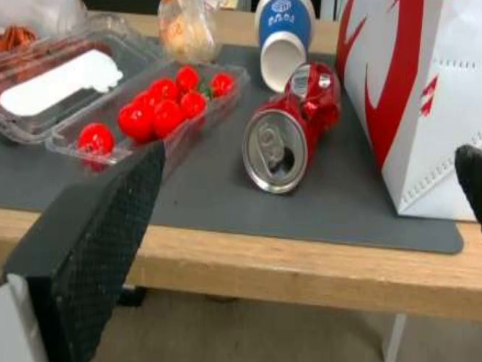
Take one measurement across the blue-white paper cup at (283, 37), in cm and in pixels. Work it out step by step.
Real size ≈ 7.5 cm
Edge pixels: (257, 37), (311, 37)
Size in the image = 311 - 257 = 54 px
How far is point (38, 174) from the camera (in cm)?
29.2
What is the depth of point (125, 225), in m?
0.096
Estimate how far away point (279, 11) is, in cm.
48.1
